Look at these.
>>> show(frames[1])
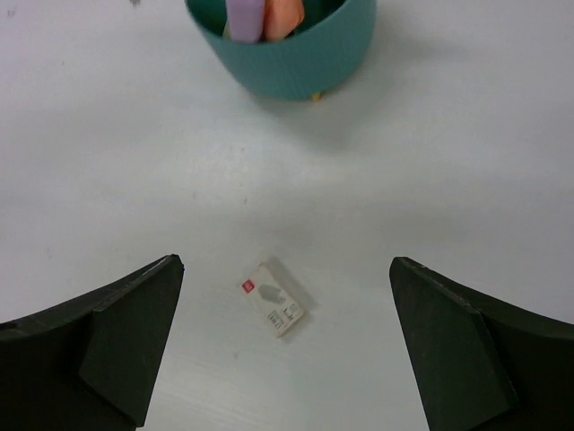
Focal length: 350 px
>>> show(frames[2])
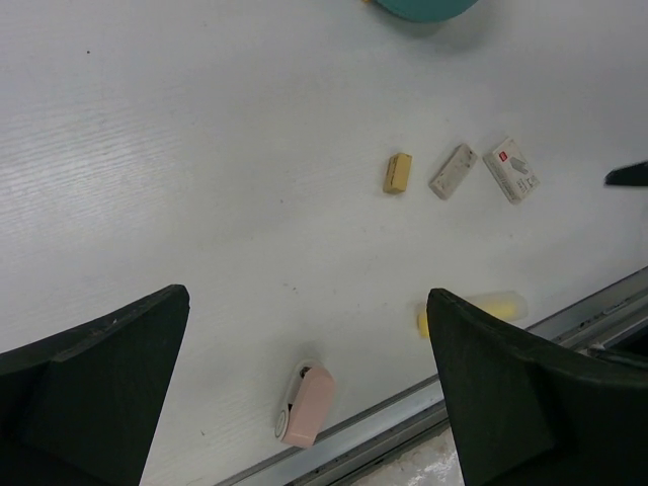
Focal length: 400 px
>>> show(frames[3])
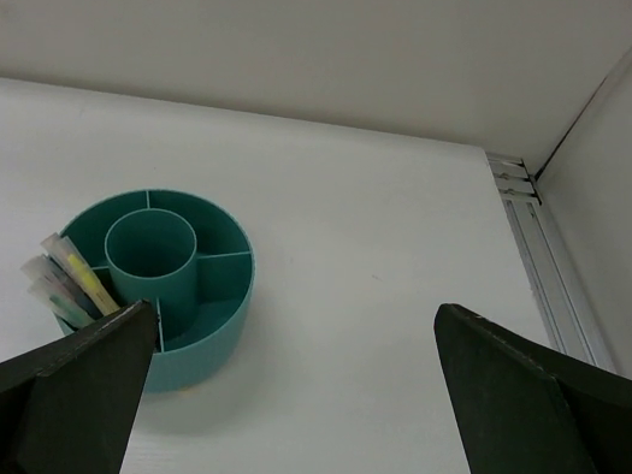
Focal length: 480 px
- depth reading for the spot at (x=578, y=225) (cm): 62.9
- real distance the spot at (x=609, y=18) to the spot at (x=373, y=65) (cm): 25.8
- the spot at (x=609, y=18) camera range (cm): 53.7
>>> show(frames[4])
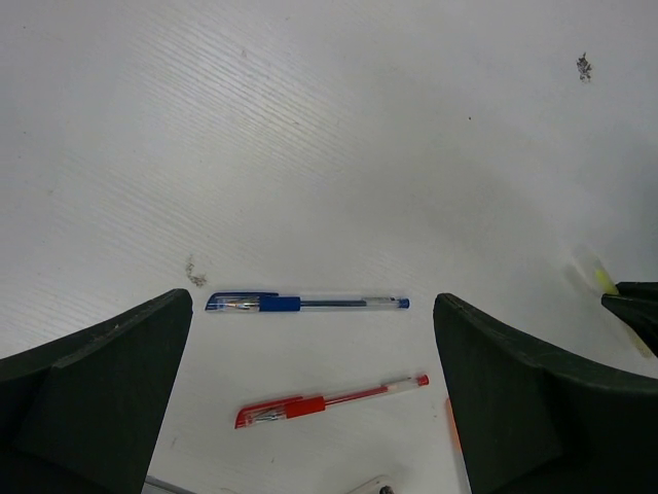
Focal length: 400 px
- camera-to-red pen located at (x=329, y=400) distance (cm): 29.9
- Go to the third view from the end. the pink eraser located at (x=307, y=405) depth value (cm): 29.1
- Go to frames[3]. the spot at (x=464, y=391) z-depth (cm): 12.3
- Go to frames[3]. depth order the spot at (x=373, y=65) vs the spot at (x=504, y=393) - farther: spot at (x=373, y=65)
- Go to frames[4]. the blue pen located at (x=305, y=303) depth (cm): 29.0
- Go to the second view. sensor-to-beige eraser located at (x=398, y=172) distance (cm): 33.7
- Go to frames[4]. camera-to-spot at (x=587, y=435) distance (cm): 6.2
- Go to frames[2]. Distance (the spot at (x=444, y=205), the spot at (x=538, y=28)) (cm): 22.7
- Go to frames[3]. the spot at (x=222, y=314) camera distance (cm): 40.0
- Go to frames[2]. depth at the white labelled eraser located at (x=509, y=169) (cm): 37.6
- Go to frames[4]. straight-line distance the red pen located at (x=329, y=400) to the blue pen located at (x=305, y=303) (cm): 7.7
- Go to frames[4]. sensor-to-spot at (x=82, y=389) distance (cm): 8.4
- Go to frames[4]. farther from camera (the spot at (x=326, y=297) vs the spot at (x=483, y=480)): spot at (x=326, y=297)
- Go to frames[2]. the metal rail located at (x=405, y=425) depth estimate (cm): 35.3
